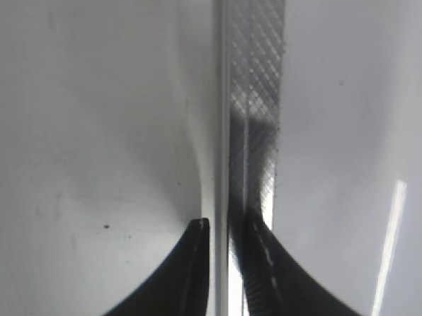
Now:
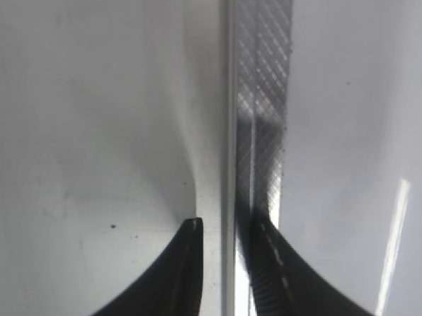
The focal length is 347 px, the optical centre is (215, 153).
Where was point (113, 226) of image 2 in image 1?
[107, 226]
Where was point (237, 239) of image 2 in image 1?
[230, 239]
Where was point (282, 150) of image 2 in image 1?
[276, 150]
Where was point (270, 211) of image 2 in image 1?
[263, 211]
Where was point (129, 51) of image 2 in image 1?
[124, 49]
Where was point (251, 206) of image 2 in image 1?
[244, 206]
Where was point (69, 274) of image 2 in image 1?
[61, 275]
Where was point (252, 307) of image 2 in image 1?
[245, 307]
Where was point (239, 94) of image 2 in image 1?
[232, 94]
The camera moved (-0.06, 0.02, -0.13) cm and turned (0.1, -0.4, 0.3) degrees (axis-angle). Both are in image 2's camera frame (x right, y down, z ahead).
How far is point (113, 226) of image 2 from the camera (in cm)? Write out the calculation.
Match in image 1: (107, 226)
Lens distortion: small
Corrected for the turn = (107, 226) rotated by (-0.1, 0.4, -0.3) degrees = (110, 227)
Parallax in x = 110 - 113 = -3 px, too small to triangulate
Estimated depth ~ 12.0 cm
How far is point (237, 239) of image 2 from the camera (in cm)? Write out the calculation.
Match in image 1: (230, 239)
Lens distortion: small
Corrected for the turn = (230, 239) rotated by (-0.1, 0.4, -0.3) degrees = (233, 240)
Parallax in x = 233 - 237 = -4 px, too small to triangulate
Estimated depth ~ 12.1 cm
